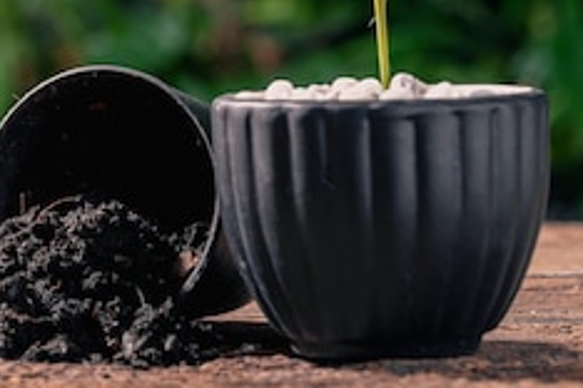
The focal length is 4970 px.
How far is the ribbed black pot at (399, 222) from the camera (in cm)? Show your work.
Opposite edges: (215, 193), (549, 193)
Real size ≈ 10.0 cm
Size in the image = 549 - 215 = 334 px
Distance from the camera = focal length * real size / size in the image = 4970 * 10.0 / 334 = 148.8 cm
